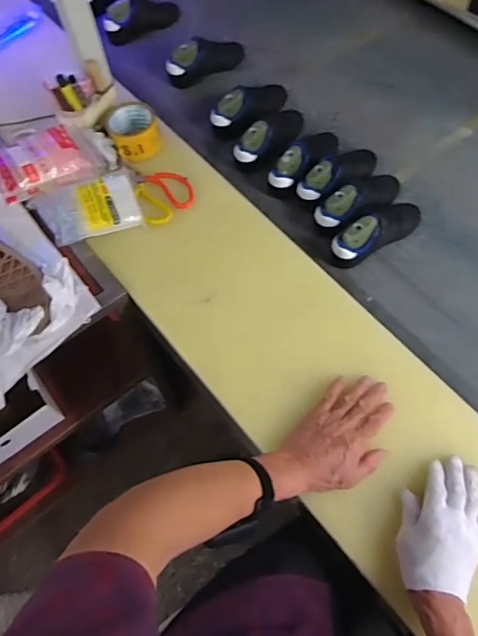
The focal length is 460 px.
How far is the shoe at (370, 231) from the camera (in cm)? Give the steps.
Edge pixels: (332, 255), (418, 207)
True span across the view: about 17.7 cm
Apparent span = sqrt((418 - 332)^2 + (255 - 207)^2) = 98 px
Distance from the camera = focal length * true span / apparent span = 460 * 17.7 / 98 = 83.1 cm
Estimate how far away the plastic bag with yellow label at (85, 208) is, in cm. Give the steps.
Edge pixels: (43, 221), (136, 195)
True span across the view: about 16.5 cm
Apparent span = sqrt((136 - 43)^2 + (221 - 195)^2) = 97 px
Distance from the camera = focal length * true span / apparent span = 460 * 16.5 / 97 = 78.2 cm
